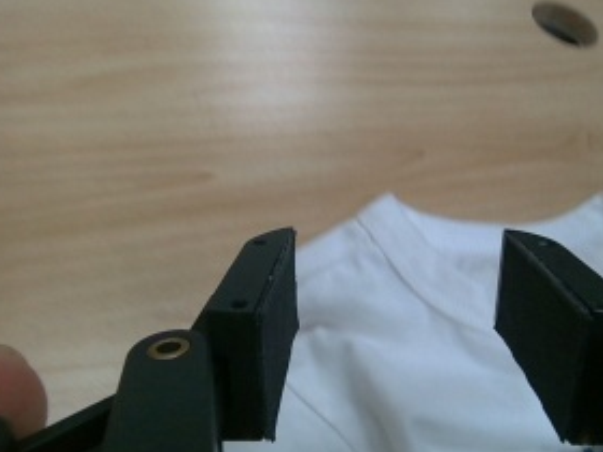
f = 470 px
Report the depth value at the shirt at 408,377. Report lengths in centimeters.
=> roughly 16.0 cm
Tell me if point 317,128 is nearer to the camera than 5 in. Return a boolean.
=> false
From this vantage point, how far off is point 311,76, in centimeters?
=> roughly 24.0 cm
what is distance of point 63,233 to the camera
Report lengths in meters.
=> roughly 0.179 m
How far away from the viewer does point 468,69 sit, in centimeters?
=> roughly 25.8 cm
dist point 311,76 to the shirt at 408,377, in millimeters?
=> roughly 155 mm
